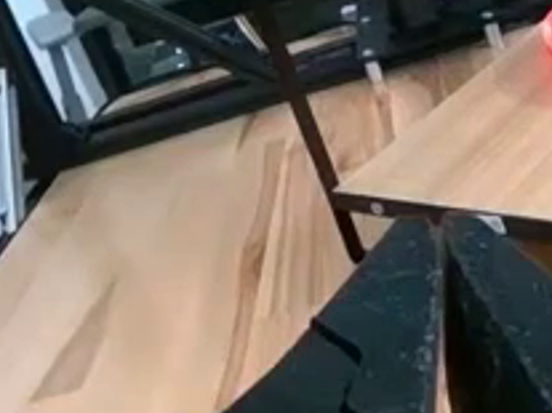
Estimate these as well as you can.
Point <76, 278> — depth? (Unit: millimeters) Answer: 615mm
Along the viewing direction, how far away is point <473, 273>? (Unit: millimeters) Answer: 86mm
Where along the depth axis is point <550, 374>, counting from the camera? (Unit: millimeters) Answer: 66mm
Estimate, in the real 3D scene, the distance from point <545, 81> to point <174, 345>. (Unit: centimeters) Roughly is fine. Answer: 26cm
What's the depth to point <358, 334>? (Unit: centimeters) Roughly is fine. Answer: 7cm
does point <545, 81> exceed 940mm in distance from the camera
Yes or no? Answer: no
